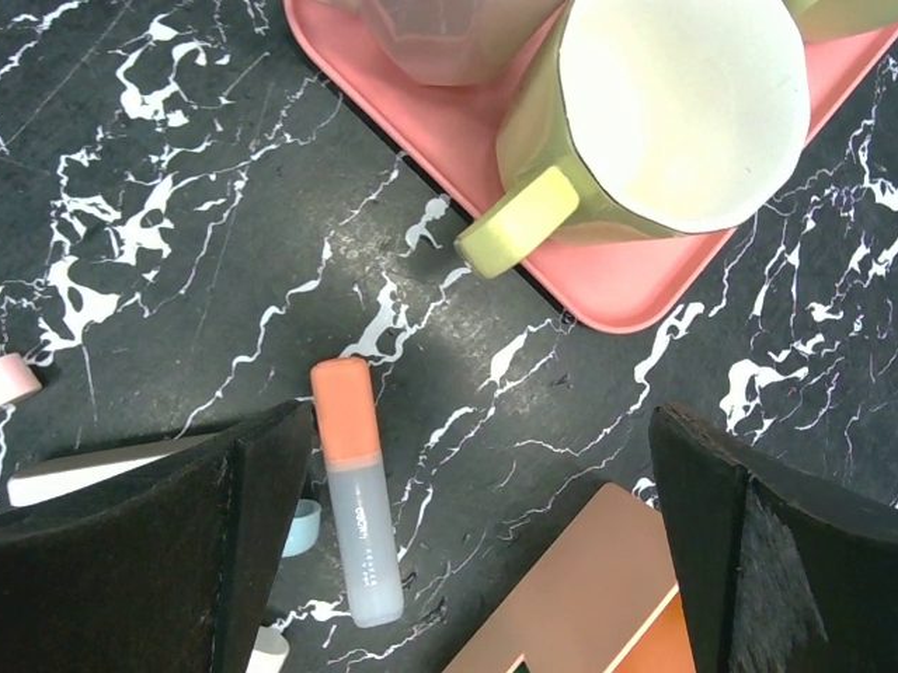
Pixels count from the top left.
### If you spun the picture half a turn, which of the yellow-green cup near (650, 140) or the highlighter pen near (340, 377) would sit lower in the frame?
the yellow-green cup

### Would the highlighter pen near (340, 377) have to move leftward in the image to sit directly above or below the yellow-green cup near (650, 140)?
no

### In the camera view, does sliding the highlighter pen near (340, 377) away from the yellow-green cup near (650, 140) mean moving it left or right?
left

